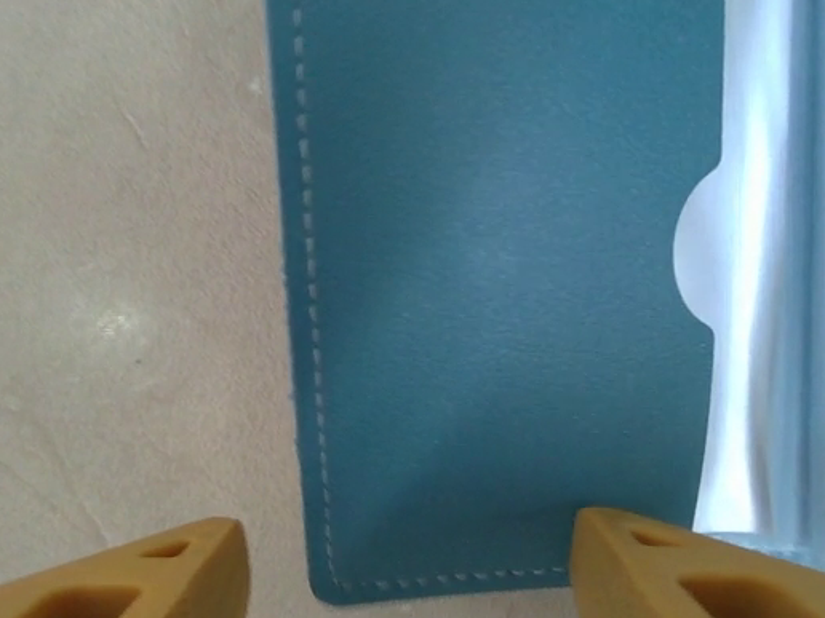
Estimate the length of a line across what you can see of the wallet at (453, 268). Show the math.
Real span ≈ 6.1 cm
Edge pixels: (285, 268), (672, 268)
Span in the image = 672 - 285 = 387 px
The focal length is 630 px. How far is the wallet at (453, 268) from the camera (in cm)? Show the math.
Distance from the camera = focal length * real span / span in the image = 630 * 6.1 / 387 = 9.9 cm
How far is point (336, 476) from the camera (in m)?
0.104
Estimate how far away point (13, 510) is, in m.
0.143
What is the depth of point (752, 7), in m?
0.090
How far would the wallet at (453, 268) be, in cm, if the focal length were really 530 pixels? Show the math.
Distance from the camera = focal length * real span / span in the image = 530 * 6.1 / 387 = 8.4 cm
